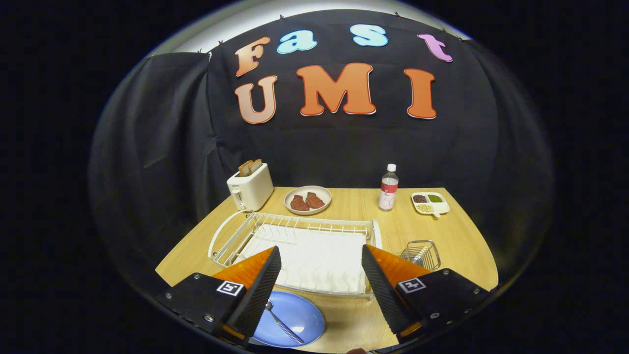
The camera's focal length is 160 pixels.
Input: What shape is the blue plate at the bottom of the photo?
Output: Round or oval
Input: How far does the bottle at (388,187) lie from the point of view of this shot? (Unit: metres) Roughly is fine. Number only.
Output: 0.53
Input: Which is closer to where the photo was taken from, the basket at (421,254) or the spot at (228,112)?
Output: basket at (421,254)
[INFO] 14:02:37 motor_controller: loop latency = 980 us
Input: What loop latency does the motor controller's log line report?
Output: The log line reports a loop latency of 980 us.
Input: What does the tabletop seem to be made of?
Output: It seems to be made of light-coloured wood.
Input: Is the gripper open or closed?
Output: The gripper is open, with a wide gap between its two fingers.
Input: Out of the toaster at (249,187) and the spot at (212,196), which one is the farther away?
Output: spot at (212,196)
